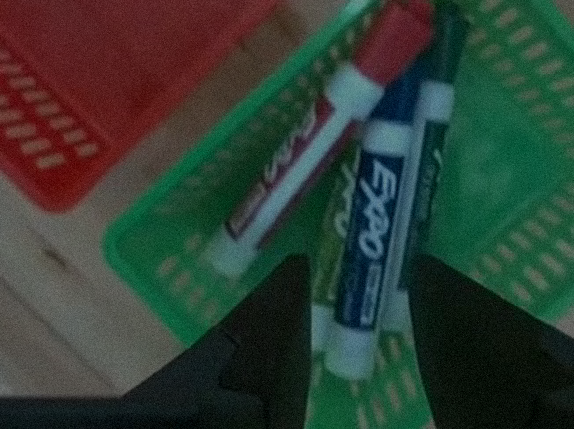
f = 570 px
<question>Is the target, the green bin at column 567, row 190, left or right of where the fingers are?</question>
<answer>Right</answer>
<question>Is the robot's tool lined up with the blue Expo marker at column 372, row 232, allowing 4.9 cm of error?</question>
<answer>Yes</answer>
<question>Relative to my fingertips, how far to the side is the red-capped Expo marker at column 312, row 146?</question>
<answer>Left by 0.8 cm</answer>
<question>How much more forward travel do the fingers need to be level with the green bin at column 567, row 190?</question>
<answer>10.3 cm</answer>
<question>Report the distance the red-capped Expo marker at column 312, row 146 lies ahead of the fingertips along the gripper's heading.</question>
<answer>8.3 cm</answer>
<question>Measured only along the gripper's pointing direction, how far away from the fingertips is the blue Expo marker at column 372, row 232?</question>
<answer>8.2 cm</answer>
